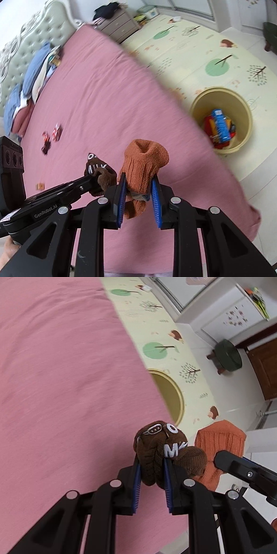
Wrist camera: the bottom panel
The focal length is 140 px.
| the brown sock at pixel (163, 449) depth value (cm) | 10.1 |
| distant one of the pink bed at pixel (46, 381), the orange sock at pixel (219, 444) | pink bed |
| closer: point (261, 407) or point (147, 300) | point (147, 300) |
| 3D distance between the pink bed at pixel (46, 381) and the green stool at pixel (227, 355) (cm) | 134.8 |
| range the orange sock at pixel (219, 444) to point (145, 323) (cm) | 117.8 |
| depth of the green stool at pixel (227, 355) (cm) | 103.3 |
